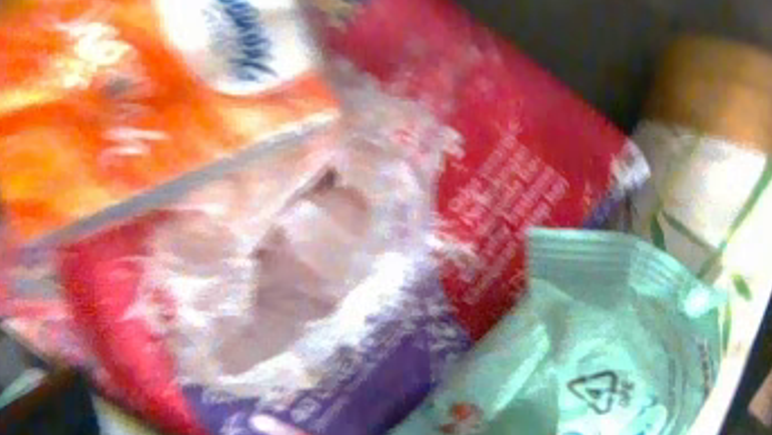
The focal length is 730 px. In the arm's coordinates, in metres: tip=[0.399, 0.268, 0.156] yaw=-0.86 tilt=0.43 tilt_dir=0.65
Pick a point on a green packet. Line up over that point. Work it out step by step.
Green packet: pixel (566, 402)
Spot straight below the gripper: (428, 279)
Offset right in the image ≈ 0.028 m
Offset up in the image ≈ -0.018 m
Image right, in the arm's axes = (cos(yaw), sin(yaw)) = (cos(-0.86), sin(-0.86)) = (0.652, -0.758)
Image up, in the arm's axes = (-sin(yaw), cos(yaw)) = (0.758, 0.652)
Move = offset right × image right + offset up × image up = 0.028 × (0.652, -0.758) + (-0.018) × (0.758, 0.652) = (0.005, -0.033) m
New position = tip + move = (0.399, 0.268) + (0.005, -0.033) = (0.404, 0.235) m
Length of the move = √(0.005² + (-0.033)²) = 0.033 m
Lined up to begin with (within 0.02 m)? 0.033 ≥ 0.02, so no
